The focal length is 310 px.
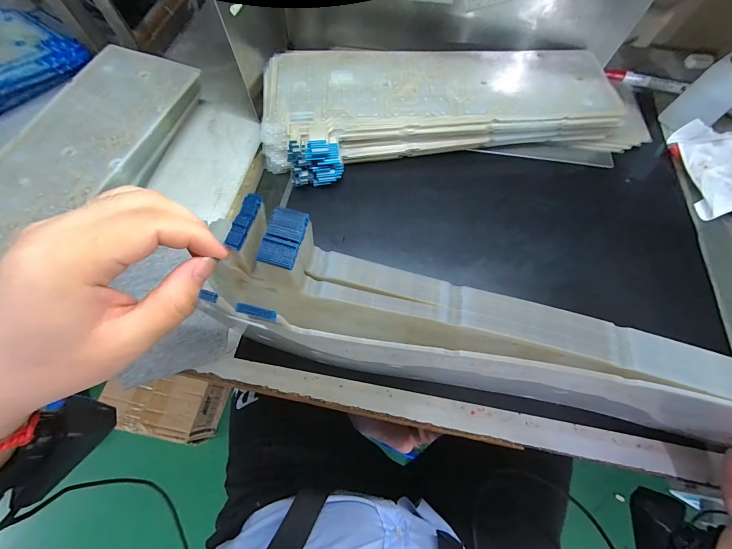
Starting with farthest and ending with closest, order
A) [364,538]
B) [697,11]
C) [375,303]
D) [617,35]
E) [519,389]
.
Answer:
[697,11] > [617,35] > [364,538] > [519,389] > [375,303]

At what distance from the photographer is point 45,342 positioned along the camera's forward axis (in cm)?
13.1

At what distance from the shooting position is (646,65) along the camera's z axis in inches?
18.99

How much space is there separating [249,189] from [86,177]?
0.503 ft

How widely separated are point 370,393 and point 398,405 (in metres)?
0.03

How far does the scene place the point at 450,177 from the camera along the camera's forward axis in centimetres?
38.9

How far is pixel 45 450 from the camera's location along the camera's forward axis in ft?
0.64

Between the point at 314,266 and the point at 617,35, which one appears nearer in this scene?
the point at 314,266

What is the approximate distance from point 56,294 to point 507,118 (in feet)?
1.41

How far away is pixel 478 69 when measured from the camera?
0.41 m

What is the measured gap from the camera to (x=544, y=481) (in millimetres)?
462

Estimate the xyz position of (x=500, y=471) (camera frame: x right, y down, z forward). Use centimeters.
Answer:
(19.7, 28.8, 45.1)

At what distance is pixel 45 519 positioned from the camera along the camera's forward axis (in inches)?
37.09

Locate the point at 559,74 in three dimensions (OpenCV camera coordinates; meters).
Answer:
(0.251, -0.259, 0.400)

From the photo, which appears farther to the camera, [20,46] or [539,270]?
[20,46]

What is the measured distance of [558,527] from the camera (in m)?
0.44

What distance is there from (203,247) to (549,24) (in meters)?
0.53

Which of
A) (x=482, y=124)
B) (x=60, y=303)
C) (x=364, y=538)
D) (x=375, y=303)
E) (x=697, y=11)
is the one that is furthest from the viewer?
(x=697, y=11)

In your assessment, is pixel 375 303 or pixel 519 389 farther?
pixel 519 389

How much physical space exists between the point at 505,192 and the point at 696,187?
0.791ft

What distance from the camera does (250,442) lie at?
481mm

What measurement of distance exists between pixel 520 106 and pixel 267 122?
0.31 meters

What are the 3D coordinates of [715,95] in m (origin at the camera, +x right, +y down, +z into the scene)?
(0.427, -0.219, 0.378)
